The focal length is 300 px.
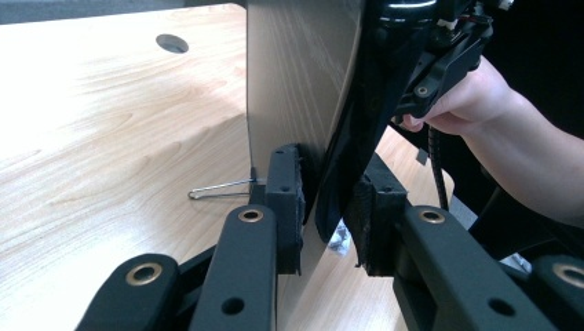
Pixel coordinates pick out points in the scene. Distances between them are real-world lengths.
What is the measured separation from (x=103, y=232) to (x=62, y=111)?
0.15 metres

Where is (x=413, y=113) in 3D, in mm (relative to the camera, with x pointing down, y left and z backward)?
(-32, -75, -183)

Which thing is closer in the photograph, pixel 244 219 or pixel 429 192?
pixel 244 219

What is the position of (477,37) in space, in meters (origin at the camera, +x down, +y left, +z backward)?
(-0.075, -0.108, -0.173)

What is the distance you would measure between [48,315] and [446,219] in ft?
0.90

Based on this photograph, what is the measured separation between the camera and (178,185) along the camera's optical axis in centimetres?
32.4

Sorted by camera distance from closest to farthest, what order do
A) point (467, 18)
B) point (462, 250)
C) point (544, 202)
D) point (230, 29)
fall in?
point (462, 250), point (467, 18), point (544, 202), point (230, 29)

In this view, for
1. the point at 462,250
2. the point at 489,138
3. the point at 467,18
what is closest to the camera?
the point at 462,250

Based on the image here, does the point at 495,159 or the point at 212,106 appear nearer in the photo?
the point at 495,159

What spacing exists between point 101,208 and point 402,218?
287 mm

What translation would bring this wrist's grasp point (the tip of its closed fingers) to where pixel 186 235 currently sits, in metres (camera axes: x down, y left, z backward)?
(0.067, 0.114, -0.182)

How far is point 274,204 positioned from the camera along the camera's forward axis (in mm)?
79

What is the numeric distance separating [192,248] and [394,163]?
376 millimetres

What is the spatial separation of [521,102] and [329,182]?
0.898 ft

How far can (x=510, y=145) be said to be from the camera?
0.29 m

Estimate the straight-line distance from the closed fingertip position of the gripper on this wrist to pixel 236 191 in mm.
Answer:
252

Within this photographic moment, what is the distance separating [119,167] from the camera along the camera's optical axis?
30.7cm

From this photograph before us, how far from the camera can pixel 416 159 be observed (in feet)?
1.87

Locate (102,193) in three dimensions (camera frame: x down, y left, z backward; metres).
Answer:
(0.027, 0.181, -0.284)

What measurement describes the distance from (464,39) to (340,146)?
0.15 metres

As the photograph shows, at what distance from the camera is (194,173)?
13.46 inches

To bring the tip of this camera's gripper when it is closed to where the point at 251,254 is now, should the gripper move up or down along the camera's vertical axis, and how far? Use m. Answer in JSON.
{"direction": "down", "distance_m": 0.016}

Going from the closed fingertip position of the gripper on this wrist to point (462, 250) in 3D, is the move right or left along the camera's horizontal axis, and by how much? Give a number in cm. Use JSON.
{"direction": "right", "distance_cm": 2.5}

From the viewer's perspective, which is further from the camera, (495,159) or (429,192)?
(429,192)

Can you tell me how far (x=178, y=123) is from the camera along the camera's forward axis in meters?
0.38

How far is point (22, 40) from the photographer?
353mm

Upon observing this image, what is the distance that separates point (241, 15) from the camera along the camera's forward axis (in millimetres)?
631
